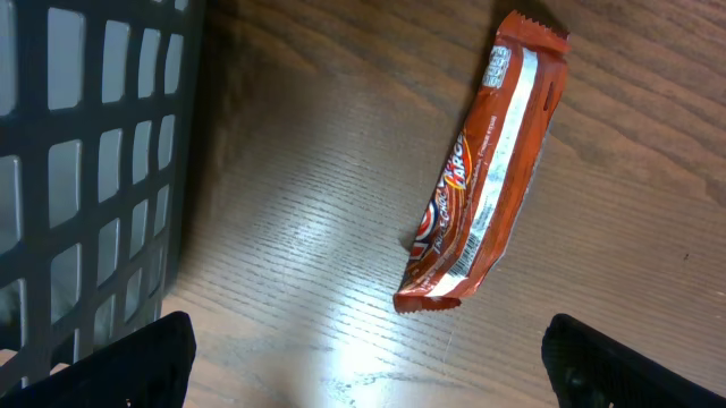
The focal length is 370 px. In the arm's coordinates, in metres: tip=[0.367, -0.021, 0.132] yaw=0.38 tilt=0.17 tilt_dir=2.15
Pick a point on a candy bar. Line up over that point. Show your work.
Candy bar: pixel (488, 170)
Spot straight below the gripper: (372, 192)
Offset right in the picture ≈ 0.061 m
Offset up in the picture ≈ 0.022 m
Picture right, in the arm's axes = (cos(yaw), sin(yaw)) = (cos(0.38), sin(0.38)) = (0.929, 0.371)
Picture up, in the arm's axes = (-sin(yaw), cos(yaw)) = (-0.371, 0.929)
Move = offset right × picture right + offset up × picture up = 0.061 × (0.929, 0.371) + 0.022 × (-0.371, 0.929) = (0.049, 0.043) m
Goal = tip + move = (0.367, -0.021) + (0.049, 0.043) = (0.416, 0.022) m
Length of the move = √(0.049² + 0.043²) = 0.065 m
Lined up before the move (within 0.02 m)? 0.065 ≥ 0.02, so no
